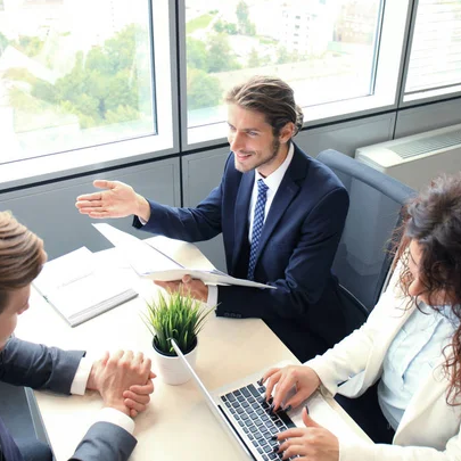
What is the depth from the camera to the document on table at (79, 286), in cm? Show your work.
Edge pixels: (48, 303), (119, 269)
True span across the view ≈ 23.8 cm
Apparent span = √((119 - 48)² + (303 - 269)²) = 79 px
Focal length ≈ 510 px
Distance = focal length × true span / apparent span = 510 × 23.8 / 79 = 153.6 cm
